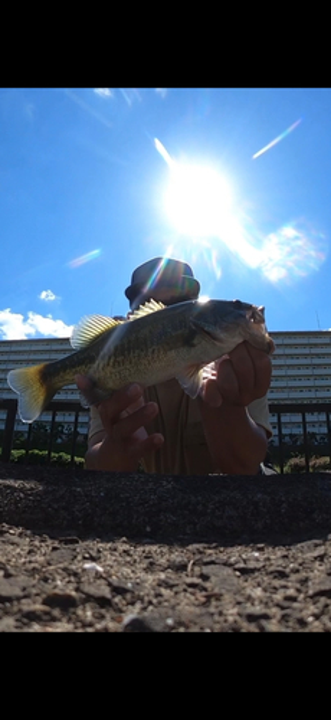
**Distance, the cap @ column 163, row 280 to the shirt @ column 182, row 431? Tell me briefly.**
Roughly 1.7 feet in a straight line.

